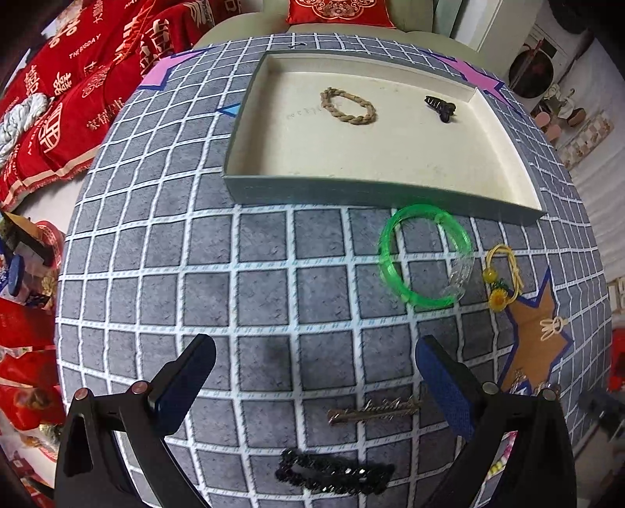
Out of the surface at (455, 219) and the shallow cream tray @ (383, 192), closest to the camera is the shallow cream tray @ (383, 192).
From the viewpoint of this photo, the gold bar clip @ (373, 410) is 13.3 centimetres away.
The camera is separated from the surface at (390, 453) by 12.4 centimetres.
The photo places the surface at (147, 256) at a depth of 15.5 centimetres.
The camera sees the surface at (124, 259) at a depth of 15.4 centimetres.
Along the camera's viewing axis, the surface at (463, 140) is 20.7 centimetres out.
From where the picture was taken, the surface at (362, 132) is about 19.4 centimetres away.
